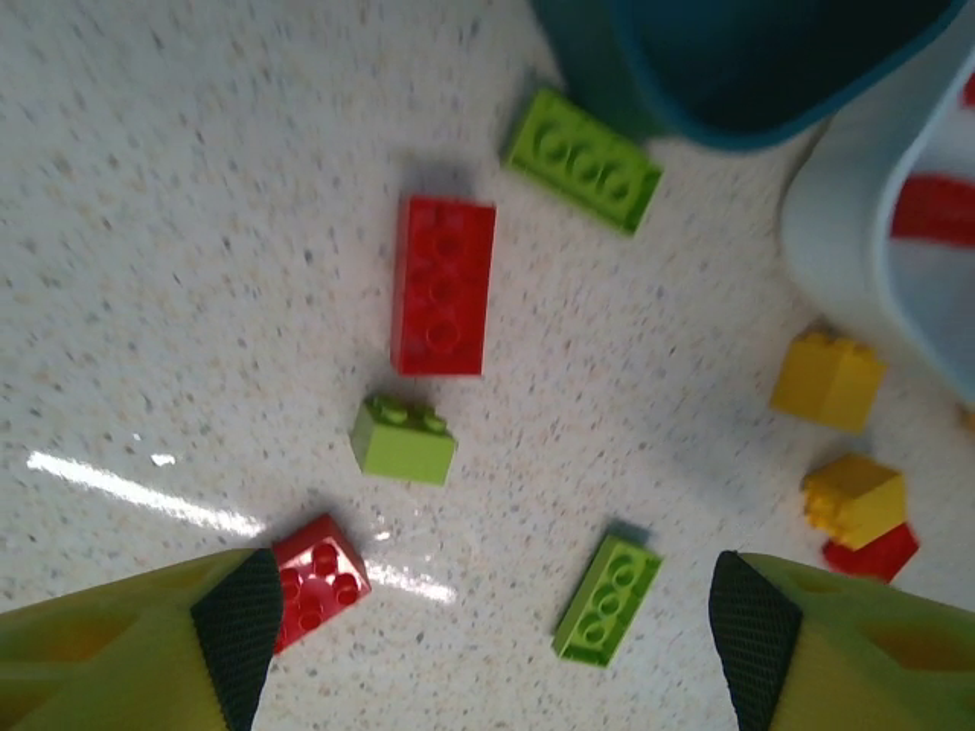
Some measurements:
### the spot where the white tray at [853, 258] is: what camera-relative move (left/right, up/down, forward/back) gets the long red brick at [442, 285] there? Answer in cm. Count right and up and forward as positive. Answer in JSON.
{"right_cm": 16.7, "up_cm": 1.5, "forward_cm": 2.8}

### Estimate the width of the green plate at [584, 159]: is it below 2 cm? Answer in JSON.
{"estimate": false}

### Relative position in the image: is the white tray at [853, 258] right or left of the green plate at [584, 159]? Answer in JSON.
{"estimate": "right"}

